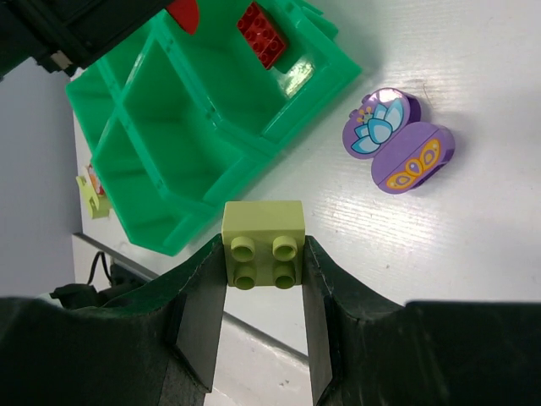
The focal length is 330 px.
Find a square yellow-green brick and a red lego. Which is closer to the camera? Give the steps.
Square yellow-green brick: at (264, 233), depth: about 12.7 cm
Red lego: at (267, 44), depth: about 32.9 cm
Depths: 12.7 < 32.9
Answer: square yellow-green brick
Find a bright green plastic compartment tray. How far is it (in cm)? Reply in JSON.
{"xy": [183, 114], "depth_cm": 45.3}
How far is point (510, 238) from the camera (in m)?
0.246
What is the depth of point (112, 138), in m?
0.448
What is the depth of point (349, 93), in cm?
30.9
